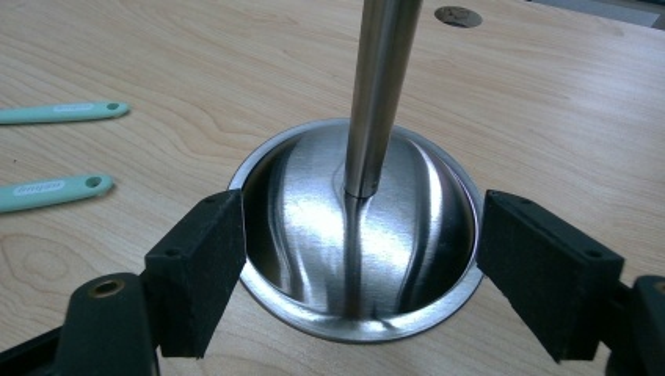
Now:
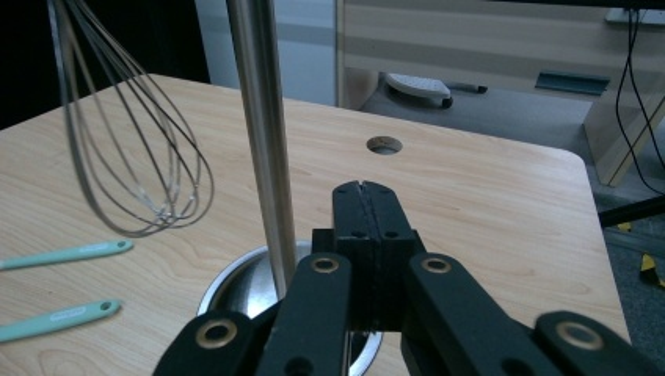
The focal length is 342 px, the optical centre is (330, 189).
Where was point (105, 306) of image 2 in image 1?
[93, 182]
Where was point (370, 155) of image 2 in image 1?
[442, 27]
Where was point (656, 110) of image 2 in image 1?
out of view
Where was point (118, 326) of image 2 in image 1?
[112, 210]
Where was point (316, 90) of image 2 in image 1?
out of view
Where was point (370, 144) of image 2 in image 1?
[439, 16]
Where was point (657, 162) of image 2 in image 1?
out of view
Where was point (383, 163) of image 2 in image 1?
[460, 37]
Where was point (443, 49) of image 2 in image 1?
out of view
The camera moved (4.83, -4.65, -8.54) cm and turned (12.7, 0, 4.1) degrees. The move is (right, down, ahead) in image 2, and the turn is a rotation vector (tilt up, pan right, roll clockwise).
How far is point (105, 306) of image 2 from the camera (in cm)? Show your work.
In image 1: (93, 182)
Lens distortion: small
Without the rotation = (93, 182) rotated by (-12.7, 0, -4.1) degrees = (90, 276)
Shift in y = 276 - 306 = -30 px
Pixels from centre = 276 - 189 = 87 px
Depth = (focal length * move down - pixels from centre * move ahead) / shift = (342 * (-4.65) - 87 * (-8.54)) / (-30) = (-1590.3 - (-742.98)) / (-30) = -847.32 / (-30) = 28.2 cm
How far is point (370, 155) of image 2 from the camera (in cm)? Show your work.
In image 1: (442, 27)
Lens distortion: small
Without the rotation = (442, 27) rotated by (-12.7, 0, -4.1) degrees = (425, 105)
Shift in x = 425 - 370 = 55 px
Pixels from centre = 425 - 330 = 95 px
Depth = (focal length * move right - pixels from centre * move ahead) / shift = (342 * 4.83 - 95 * (-8.54)) / 55 = (1651.86 - (-811.3)) / 55 = 2463.16 / 55 = 44.8 cm
